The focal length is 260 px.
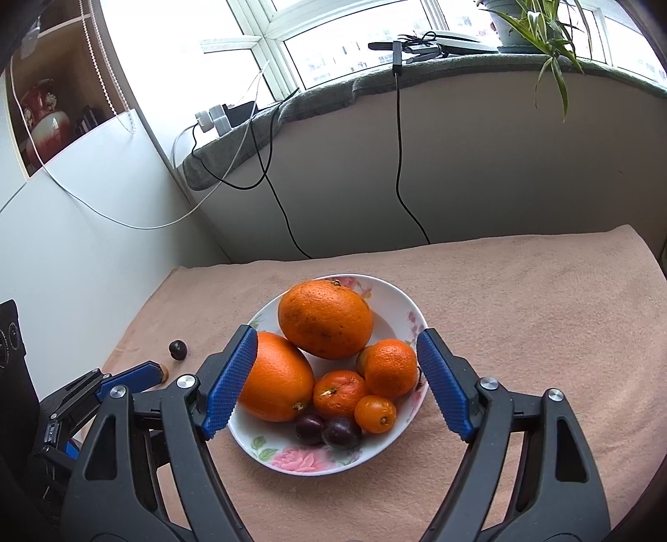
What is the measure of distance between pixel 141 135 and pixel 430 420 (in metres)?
0.706

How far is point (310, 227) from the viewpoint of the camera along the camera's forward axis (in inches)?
19.01

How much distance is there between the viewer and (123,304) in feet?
1.274

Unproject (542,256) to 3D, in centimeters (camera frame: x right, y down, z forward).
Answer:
(21.2, -0.7, 19.8)

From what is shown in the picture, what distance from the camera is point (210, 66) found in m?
0.605

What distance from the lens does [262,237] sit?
1.804 ft

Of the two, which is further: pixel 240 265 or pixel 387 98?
pixel 240 265

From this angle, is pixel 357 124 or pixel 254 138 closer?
pixel 357 124

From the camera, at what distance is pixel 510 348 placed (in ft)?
0.513

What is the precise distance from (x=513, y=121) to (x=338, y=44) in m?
0.974

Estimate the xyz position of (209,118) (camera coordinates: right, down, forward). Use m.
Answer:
(-0.256, -0.296, 0.419)

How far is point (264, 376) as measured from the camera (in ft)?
0.502

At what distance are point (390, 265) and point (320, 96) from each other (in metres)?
0.262

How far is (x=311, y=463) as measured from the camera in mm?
127

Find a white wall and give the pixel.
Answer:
(83, 250)

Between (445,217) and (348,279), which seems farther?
(445,217)

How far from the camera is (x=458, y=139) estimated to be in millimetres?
300

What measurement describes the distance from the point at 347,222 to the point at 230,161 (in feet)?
0.828
